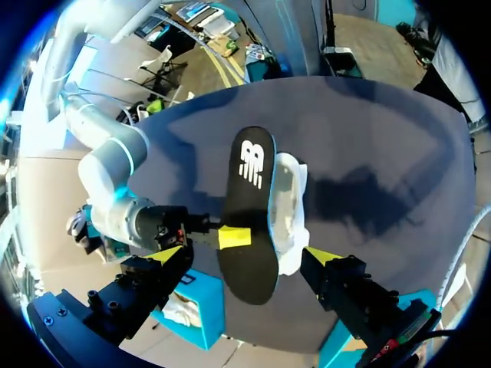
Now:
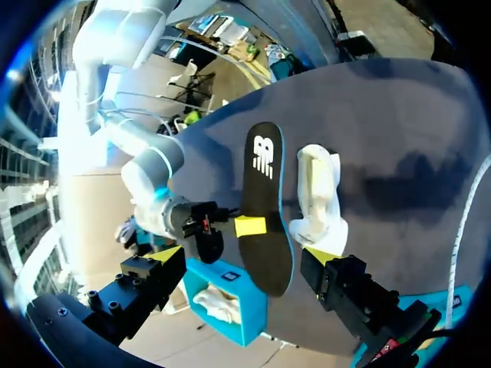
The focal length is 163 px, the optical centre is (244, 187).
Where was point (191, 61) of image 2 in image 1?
[168, 47]
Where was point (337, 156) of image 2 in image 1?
[305, 166]
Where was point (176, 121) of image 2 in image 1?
[139, 108]
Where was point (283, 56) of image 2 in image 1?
[262, 57]
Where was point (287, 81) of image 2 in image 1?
[264, 84]
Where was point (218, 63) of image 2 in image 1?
[193, 53]
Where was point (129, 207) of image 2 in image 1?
[82, 196]
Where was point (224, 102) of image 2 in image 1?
[190, 94]
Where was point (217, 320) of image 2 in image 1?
[175, 323]
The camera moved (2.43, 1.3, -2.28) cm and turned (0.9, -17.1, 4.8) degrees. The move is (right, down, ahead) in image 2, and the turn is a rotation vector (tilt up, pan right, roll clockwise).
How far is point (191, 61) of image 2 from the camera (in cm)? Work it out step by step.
Same point in image 1: (168, 47)
Lens distortion: too large to triangulate
Estimated depth ≈ 145.7 cm
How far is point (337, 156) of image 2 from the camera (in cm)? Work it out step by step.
Same point in image 1: (305, 166)
Lens distortion: too large to triangulate
Estimated depth ≈ 33.5 cm
